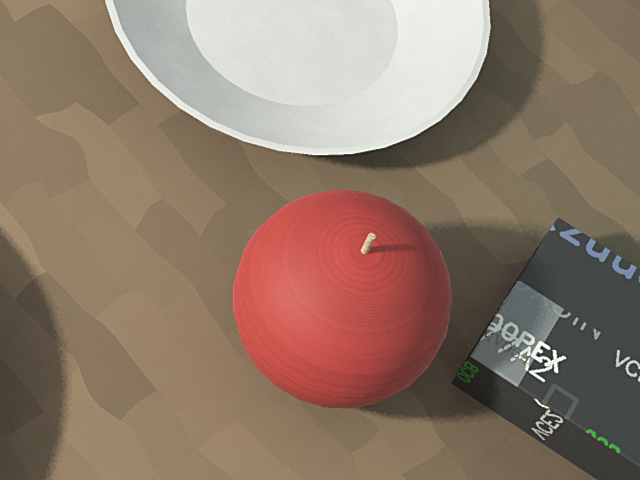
Input: What's the z-distance of the surface at column 130, row 182 from the camera?
Output: 20.7 inches
Input: What's the distance from my viewpoint to the surface at column 469, row 285?
Output: 21.0 inches
Input: Camera-to-surface at column 336, row 170 range?
Output: 21.5 inches
Input: How far from the surface at column 151, row 23 is the surface at column 336, row 170?
Output: 3.8 inches
Input: Checking: how far is the surface at column 151, row 23 from my camera right now?
Output: 21.5 inches
